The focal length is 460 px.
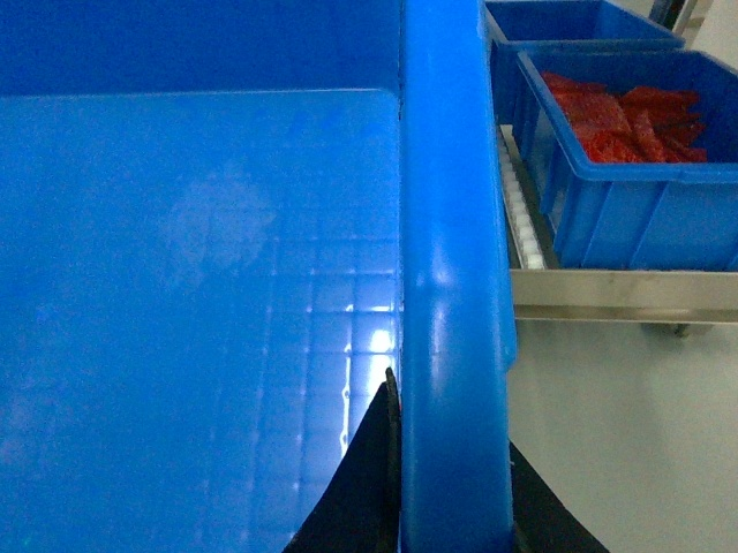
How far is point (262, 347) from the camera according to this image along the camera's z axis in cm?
23.6

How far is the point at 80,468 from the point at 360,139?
9.06 inches

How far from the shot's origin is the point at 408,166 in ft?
0.270

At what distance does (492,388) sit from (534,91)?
76.9 centimetres

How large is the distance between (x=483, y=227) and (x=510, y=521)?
0.145 feet

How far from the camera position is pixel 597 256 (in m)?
0.644

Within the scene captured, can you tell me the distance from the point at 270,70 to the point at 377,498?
0.277 m

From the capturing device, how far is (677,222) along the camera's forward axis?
60.0cm

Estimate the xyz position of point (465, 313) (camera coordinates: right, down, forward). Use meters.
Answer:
(0.014, 0.005, 0.073)

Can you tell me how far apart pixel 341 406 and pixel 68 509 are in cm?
13.5

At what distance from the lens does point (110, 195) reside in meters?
0.279

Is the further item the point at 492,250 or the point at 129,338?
the point at 129,338

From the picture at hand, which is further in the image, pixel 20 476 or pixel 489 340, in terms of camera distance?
pixel 20 476

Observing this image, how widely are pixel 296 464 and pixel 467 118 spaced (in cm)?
18.4

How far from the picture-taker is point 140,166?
28.4cm

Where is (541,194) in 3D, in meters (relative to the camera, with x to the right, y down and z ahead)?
(0.272, -0.150, 0.759)

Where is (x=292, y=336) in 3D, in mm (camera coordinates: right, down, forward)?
(-43, 27, 238)

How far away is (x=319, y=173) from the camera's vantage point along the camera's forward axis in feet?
0.898

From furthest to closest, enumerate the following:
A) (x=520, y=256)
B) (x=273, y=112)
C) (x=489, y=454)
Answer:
(x=520, y=256)
(x=273, y=112)
(x=489, y=454)

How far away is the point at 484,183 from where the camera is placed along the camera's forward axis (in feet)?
0.264

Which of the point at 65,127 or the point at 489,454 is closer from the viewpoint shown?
the point at 489,454

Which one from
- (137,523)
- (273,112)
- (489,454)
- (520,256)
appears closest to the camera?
(489,454)

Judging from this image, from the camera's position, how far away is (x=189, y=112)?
294 mm
